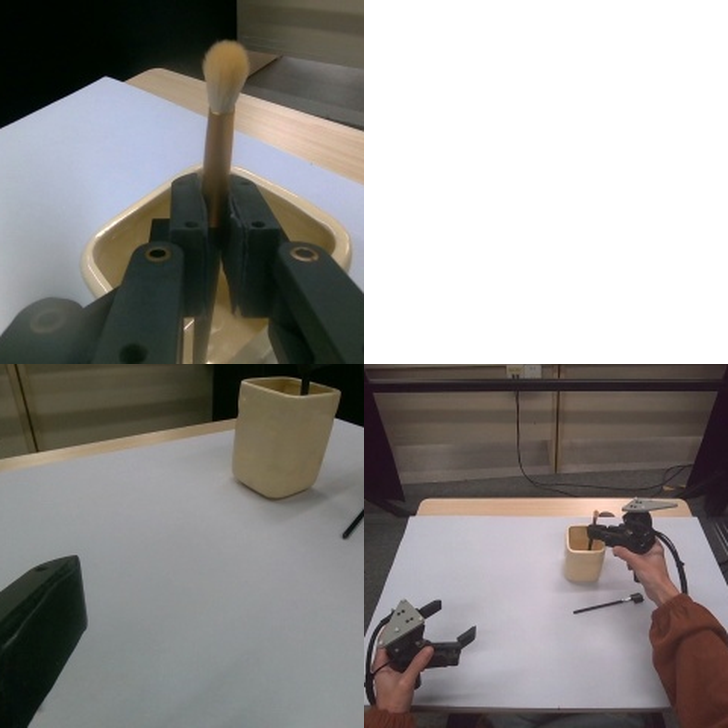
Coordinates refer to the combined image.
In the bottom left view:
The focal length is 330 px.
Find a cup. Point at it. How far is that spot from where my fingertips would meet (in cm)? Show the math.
Where the fingertips would meet: at (233, 567), depth ≈ 11.4 cm
Cup: at (281, 436), depth ≈ 32.0 cm
Ahead = object depth - fingertip depth = 32.0 - 11.4 = 20.6 cm
Right of the fingertips ≈ 6.4 cm
Down from the fingertips ≈ -11.5 cm
Straight-line distance = √(ahead² + right² + down²) = √(20.6² + 6.4² + (-11.5)²) = 24.4 cm
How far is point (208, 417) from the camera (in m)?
1.88
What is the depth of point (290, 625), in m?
0.23
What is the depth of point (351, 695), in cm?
18.6
